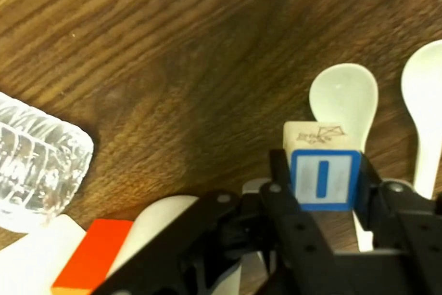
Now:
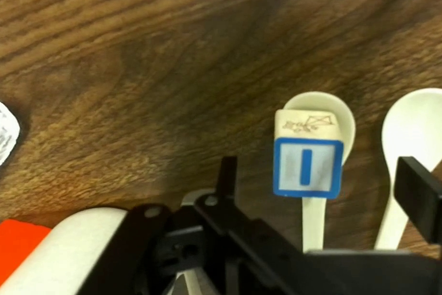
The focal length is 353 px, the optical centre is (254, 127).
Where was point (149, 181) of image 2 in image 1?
[205, 168]
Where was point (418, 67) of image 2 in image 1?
[425, 22]
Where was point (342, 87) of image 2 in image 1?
[358, 55]
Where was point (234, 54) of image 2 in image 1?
[257, 45]
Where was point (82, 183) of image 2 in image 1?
[150, 179]
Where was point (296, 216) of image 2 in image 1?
hidden
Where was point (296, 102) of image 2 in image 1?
[320, 76]
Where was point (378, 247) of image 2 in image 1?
[417, 189]
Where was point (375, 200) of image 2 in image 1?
[406, 149]
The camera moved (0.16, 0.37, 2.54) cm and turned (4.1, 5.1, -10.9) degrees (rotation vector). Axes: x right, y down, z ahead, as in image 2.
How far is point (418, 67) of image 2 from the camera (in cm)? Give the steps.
In image 1: (425, 22)
Lens distortion: small
Corrected for the turn = (425, 22) rotated by (-4.1, -5.1, 10.9) degrees = (399, 82)
Disparity in x = 399 - 418 = -19 px
Pixels from centre = 399 - 254 = 145 px
Depth = (focal length * move right - pixels from centre * move ahead) / disparity = (353 * 0.16 - 145 * 2.54) / (-19) = (56.48 - 368.3) / (-19) = -311.82 / (-19) = 16.4 cm
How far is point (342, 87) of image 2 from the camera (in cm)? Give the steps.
In image 1: (358, 55)
Lens distortion: small
Corrected for the turn = (358, 55) rotated by (-4.1, -5.1, 10.9) degrees = (333, 99)
Disparity in y = 99 - 87 = 12 px
Pixels from centre = 99 - 127 = -28 px
Depth = (focal length * move down - pixels from centre * move ahead) / disparity = (353 * 0.37 - (-28) * 2.54) / 12 = (130.61 - (-71.12)) / 12 = 201.73 / 12 = 16.8 cm
